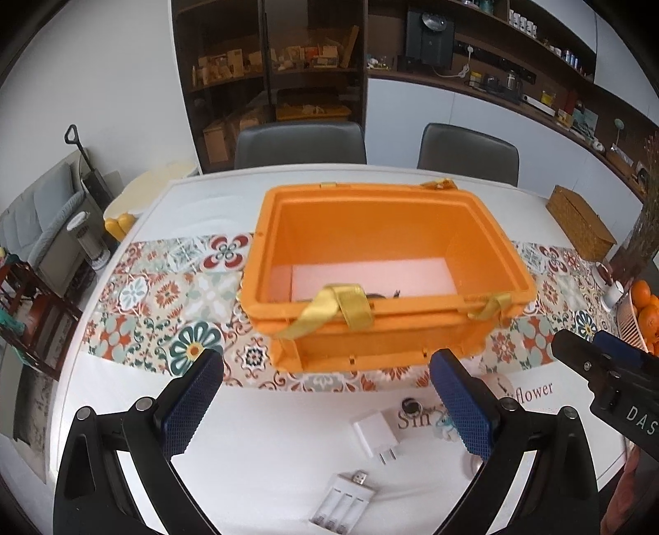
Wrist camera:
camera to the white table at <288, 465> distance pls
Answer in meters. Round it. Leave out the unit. 0.23
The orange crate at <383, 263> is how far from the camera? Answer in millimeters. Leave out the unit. 397
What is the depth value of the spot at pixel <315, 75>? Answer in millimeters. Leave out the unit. 1130
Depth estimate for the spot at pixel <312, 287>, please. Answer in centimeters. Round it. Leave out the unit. 37
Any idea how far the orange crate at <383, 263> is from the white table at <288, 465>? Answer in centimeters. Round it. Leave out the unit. 32
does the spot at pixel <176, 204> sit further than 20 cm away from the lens Yes
